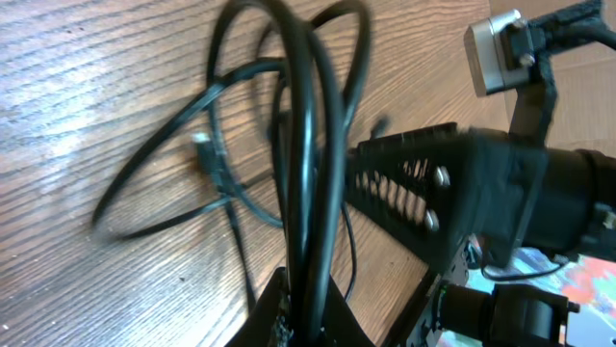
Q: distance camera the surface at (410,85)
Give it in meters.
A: Approx. 0.451 m
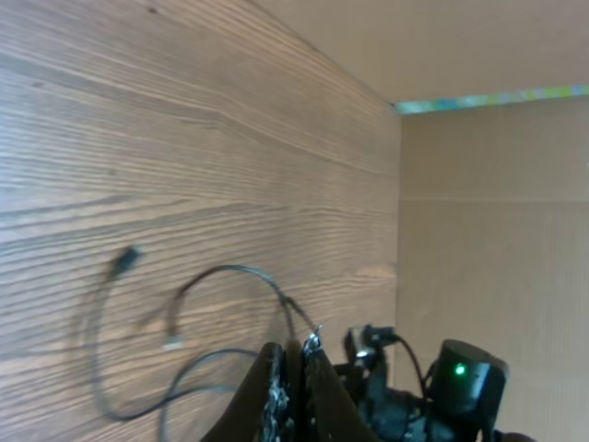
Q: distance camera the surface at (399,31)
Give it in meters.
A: Approx. 0.577 m
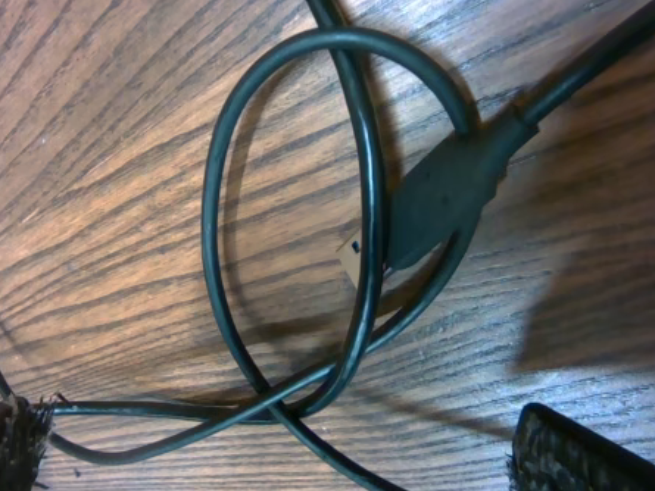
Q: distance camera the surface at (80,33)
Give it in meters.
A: Approx. 0.120 m
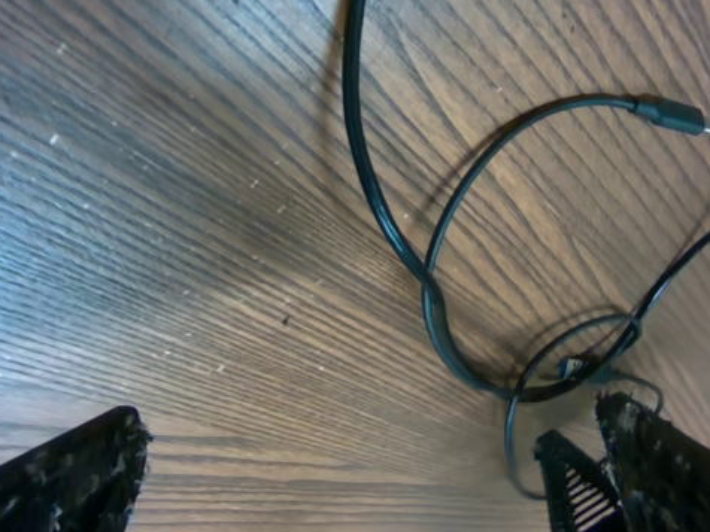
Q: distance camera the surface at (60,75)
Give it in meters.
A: Approx. 0.124 m
